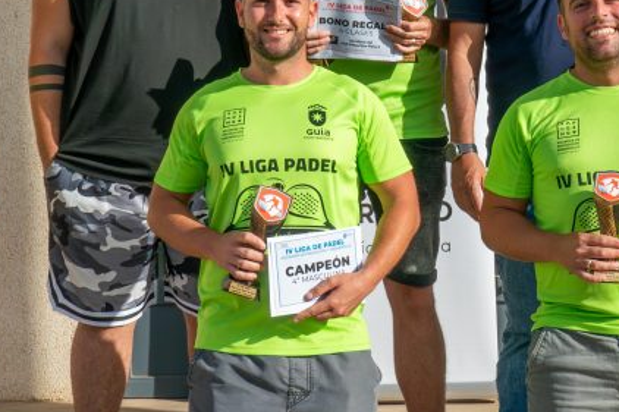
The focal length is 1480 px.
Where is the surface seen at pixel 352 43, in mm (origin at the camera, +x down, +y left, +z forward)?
(-455, -121, 4142)

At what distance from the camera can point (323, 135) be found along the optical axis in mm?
3611

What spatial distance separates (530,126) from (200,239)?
2.76 feet

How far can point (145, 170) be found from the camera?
14.1ft

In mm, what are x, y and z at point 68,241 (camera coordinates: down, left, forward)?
(98, 684, 4331)

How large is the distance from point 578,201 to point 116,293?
1.49 m

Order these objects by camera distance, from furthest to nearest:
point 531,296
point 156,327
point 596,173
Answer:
1. point 156,327
2. point 531,296
3. point 596,173

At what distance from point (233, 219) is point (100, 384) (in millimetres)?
1054

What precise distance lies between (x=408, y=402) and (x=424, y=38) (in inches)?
41.6

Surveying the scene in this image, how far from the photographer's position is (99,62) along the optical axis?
14.1 ft

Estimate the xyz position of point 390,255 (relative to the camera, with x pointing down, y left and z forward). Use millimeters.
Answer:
(123, -201, 3665)

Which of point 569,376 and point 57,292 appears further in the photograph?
point 57,292

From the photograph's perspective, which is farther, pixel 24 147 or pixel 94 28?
pixel 24 147

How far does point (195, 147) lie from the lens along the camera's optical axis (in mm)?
3697

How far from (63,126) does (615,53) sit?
5.56 feet

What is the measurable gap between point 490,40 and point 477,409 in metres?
2.28

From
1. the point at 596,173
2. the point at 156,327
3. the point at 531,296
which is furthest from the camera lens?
the point at 156,327

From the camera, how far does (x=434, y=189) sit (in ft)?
13.9

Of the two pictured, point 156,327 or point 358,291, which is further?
point 156,327

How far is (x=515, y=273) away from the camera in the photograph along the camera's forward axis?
4198 millimetres

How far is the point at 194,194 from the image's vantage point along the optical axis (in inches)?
154

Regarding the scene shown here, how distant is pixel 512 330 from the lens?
13.7 feet

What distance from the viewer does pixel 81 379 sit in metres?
4.46
